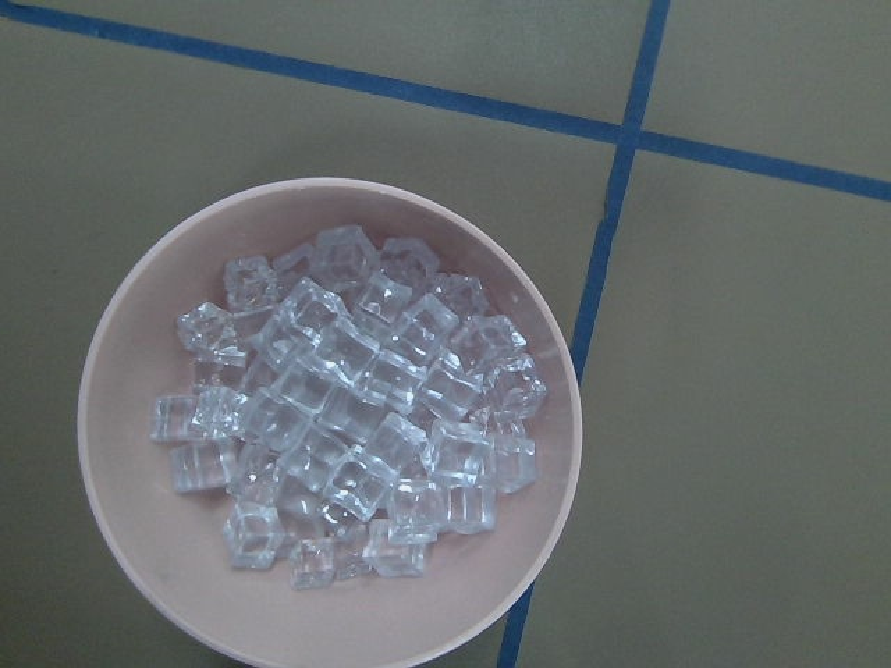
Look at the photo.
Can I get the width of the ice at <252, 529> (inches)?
1.1 inches
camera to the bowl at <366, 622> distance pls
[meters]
0.291 meters
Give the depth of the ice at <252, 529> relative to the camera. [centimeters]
30.6 centimeters
